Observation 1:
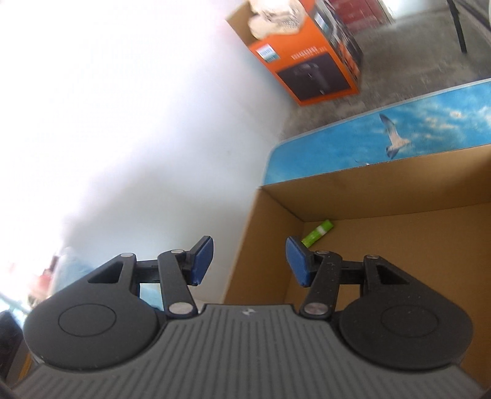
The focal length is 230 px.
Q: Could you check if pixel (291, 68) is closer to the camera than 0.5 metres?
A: No.
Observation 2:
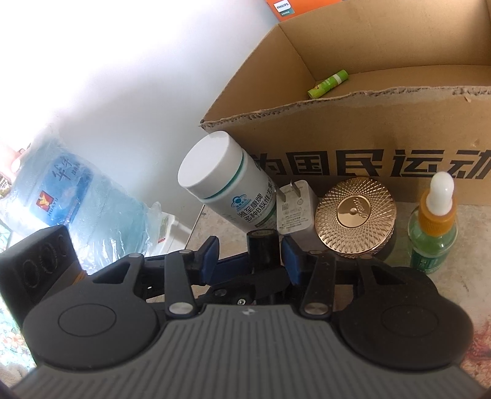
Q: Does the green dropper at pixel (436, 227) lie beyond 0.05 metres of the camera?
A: Yes.
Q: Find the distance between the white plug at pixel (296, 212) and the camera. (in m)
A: 0.164 metres.
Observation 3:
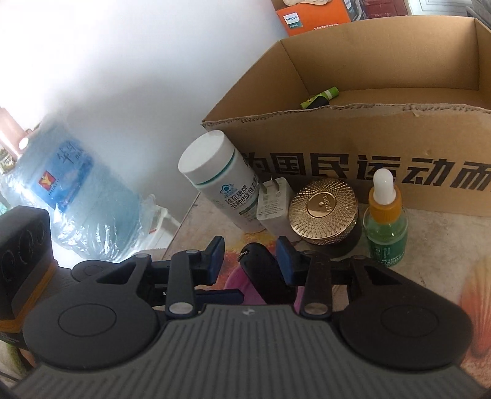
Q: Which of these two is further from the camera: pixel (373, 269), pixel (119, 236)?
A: Pixel (119, 236).
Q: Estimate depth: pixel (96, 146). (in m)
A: 0.650 metres.
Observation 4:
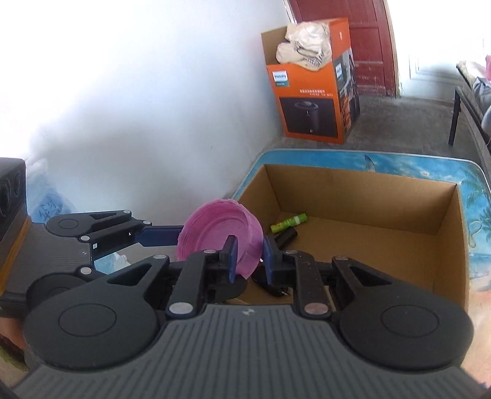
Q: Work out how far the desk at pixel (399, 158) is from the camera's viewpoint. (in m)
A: 0.446 metres.
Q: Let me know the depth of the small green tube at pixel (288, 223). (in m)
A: 0.395 metres.
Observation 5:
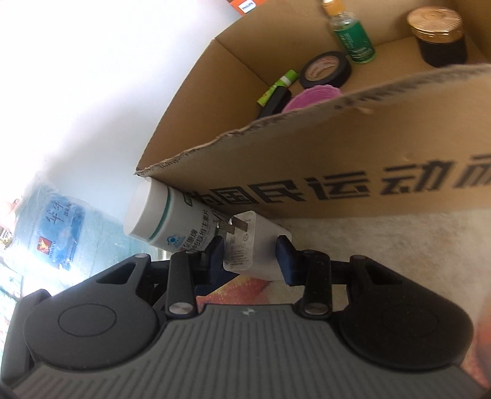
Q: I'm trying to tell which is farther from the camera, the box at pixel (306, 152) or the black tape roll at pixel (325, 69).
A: The black tape roll.
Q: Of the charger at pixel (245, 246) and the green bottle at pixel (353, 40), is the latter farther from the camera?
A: Yes.
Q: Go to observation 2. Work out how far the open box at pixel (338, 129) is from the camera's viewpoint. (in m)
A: 0.122 metres.
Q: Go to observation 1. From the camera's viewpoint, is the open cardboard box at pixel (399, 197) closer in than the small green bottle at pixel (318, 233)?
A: Yes.
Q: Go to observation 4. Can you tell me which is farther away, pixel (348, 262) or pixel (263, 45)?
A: Pixel (263, 45).
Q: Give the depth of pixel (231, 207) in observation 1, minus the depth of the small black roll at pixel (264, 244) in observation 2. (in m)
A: 0.937 metres.
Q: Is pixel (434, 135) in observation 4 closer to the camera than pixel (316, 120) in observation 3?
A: No.
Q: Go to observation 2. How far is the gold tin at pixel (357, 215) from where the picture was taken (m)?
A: 0.135 metres.
